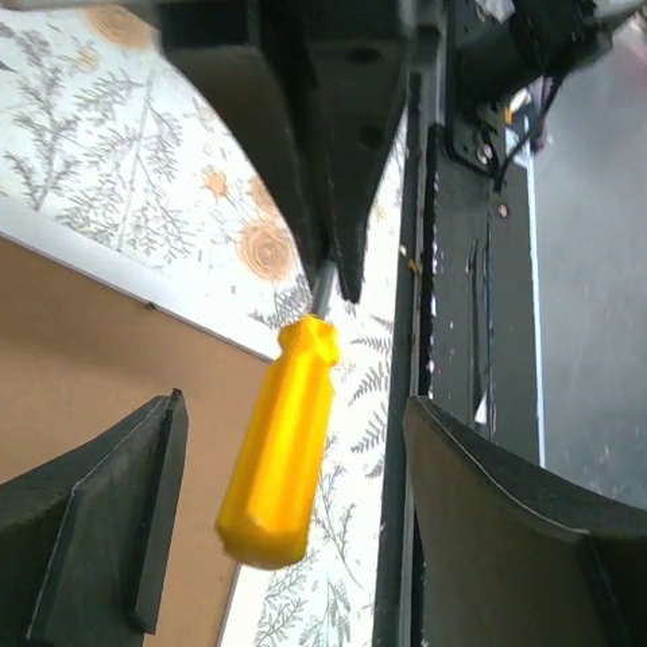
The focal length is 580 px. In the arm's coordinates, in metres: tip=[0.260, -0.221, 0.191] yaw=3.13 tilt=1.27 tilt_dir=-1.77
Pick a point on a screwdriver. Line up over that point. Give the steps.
Screwdriver: at (267, 502)
Going straight down, the gripper lands at: (296, 402)
Error right in the picture ≈ -0.022 m
Error up in the picture ≈ -0.026 m
Picture right, in the arm's axes = (cos(yaw), sin(yaw)) = (cos(3.13), sin(3.13)) = (-1.000, 0.012)
Picture up, in the arm's axes = (-sin(yaw), cos(yaw)) = (-0.012, -1.000)
Move = error right · picture right + error up · picture up = -0.022 · (-1.000, 0.012) + (-0.026) · (-0.012, -1.000) = (0.022, 0.026) m
Target = tip + move = (0.260, -0.221) + (0.022, 0.026) = (0.282, -0.195) m
Distance to move = √(0.022² + 0.026²) = 0.034 m
Lined up already (within 0.02 m)? 0.034 ≥ 0.02, so no
